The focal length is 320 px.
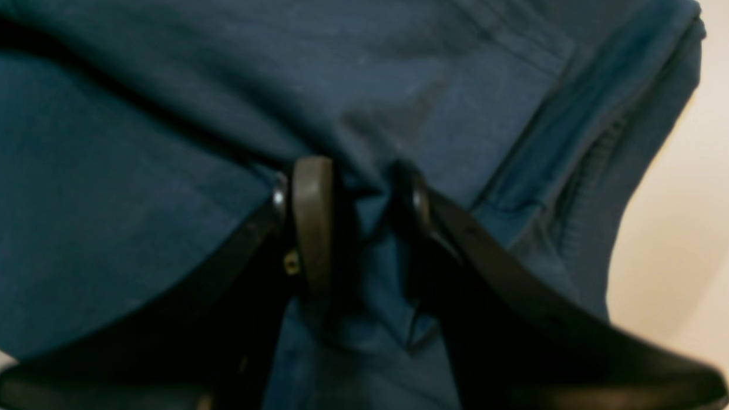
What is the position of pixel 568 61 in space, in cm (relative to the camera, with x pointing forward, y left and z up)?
(11.8, -7.5, 5.2)

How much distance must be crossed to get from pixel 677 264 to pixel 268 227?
182mm

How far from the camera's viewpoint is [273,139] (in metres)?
0.103

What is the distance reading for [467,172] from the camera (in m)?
0.111

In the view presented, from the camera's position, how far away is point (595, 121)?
113 mm

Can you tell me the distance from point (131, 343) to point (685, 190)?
0.208 m

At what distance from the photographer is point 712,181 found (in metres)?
0.148

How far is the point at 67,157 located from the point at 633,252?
0.221 m

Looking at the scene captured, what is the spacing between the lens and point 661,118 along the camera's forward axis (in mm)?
125

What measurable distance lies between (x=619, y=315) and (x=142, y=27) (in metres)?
0.213

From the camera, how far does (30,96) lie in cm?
9.7

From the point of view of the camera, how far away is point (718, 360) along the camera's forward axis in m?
0.153

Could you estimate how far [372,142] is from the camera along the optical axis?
0.103 m

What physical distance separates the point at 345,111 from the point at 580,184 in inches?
3.53

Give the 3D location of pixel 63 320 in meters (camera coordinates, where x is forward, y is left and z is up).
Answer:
(0.099, 0.095, -0.036)

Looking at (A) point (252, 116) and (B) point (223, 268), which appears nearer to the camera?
(B) point (223, 268)

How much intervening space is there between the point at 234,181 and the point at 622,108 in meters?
0.138

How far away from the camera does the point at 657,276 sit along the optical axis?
146 millimetres

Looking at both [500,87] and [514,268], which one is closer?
[514,268]

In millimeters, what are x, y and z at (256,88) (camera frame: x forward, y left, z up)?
(99, 33, 36)

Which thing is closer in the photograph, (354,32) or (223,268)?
(223,268)
